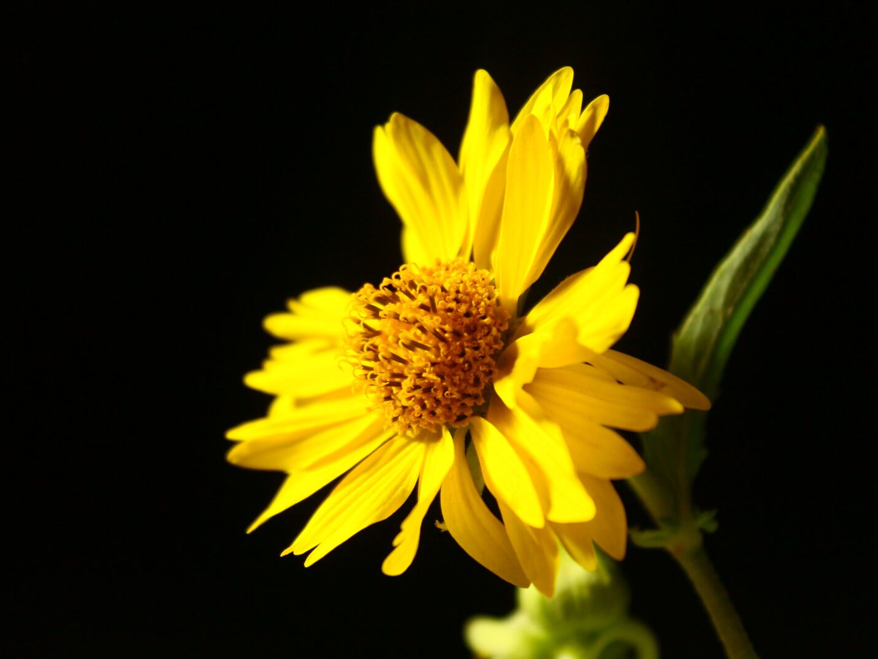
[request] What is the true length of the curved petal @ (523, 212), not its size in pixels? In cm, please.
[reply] 1.7 cm
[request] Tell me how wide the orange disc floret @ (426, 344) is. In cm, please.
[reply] 1.6 cm
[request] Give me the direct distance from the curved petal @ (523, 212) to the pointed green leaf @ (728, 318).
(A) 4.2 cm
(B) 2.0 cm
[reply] B
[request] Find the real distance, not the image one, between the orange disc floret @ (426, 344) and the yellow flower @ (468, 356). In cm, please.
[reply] 0.5 cm
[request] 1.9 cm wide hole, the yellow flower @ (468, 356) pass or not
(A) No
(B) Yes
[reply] A
